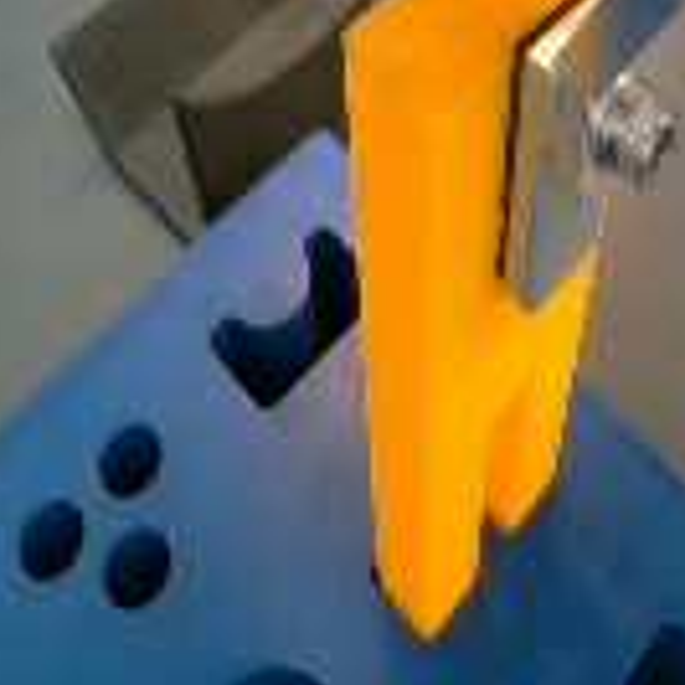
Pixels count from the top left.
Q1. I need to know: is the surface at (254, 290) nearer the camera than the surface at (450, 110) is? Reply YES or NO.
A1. NO

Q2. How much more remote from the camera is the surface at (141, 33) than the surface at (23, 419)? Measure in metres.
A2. 0.111 m

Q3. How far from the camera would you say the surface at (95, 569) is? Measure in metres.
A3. 0.229 m

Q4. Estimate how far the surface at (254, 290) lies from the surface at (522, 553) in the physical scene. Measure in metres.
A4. 0.108 m

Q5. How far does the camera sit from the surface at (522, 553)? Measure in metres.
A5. 0.219 m

